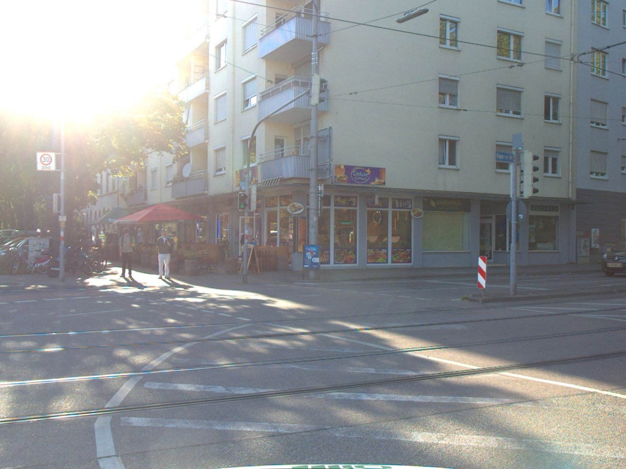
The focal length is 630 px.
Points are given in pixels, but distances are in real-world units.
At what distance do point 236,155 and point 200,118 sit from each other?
7.69m

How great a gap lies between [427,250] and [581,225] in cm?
1035

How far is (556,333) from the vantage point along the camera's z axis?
1044 centimetres

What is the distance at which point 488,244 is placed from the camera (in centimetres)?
3340

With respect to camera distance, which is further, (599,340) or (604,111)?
(604,111)

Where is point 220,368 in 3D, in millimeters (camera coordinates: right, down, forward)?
(-1113, 1542, 7604)

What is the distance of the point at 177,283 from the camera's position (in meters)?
21.9

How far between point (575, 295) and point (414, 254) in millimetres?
12718

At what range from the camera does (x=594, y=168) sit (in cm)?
3583

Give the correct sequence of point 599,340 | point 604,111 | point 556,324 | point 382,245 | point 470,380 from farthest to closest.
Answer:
point 604,111, point 382,245, point 556,324, point 599,340, point 470,380

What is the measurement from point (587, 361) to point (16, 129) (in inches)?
855

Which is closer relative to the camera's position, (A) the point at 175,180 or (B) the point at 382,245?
(B) the point at 382,245

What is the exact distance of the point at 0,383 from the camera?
6764 millimetres

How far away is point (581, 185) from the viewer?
3488 centimetres

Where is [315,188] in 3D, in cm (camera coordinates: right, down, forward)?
(11, -164, 2363)

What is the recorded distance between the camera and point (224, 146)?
109 feet

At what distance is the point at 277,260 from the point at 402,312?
1325 centimetres

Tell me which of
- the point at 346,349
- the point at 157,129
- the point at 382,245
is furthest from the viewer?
the point at 382,245

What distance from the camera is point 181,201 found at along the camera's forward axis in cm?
3547

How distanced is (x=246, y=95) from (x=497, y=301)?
19641 mm

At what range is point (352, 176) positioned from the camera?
84.5ft

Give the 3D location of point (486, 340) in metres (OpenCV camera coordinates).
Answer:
(2.65, 1.55, 9.69)

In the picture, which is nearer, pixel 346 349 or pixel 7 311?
pixel 346 349
